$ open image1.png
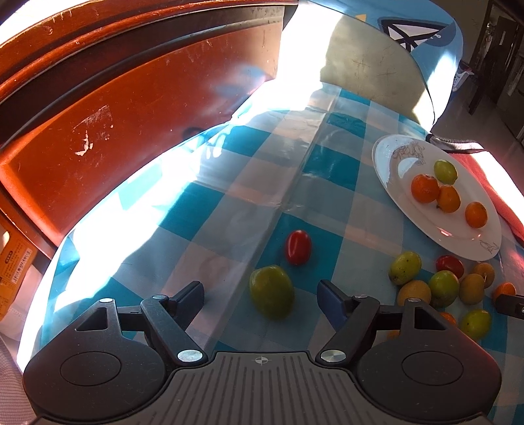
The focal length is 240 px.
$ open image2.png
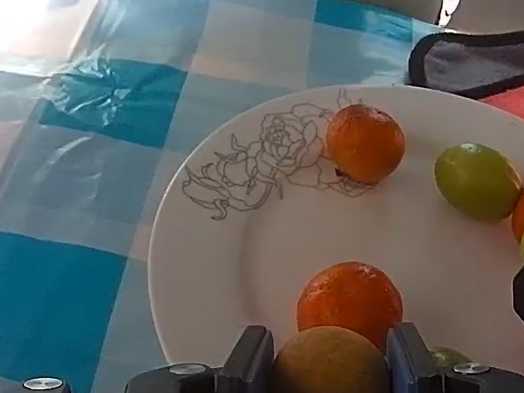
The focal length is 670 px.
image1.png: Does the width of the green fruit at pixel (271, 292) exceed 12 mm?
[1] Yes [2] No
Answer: 1
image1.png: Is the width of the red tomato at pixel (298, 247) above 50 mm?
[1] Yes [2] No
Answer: 2
